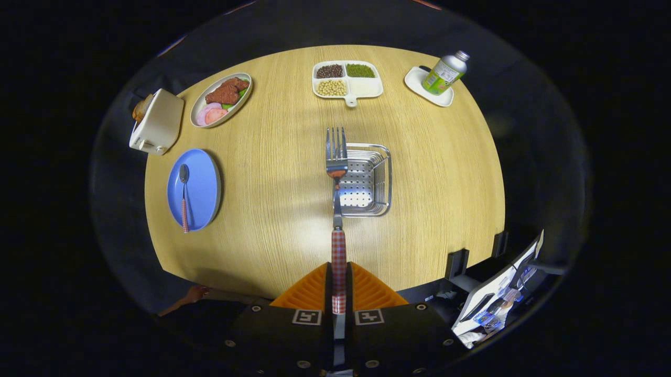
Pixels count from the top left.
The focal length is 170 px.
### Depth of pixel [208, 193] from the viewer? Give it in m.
0.284

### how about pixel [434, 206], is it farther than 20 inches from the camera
No

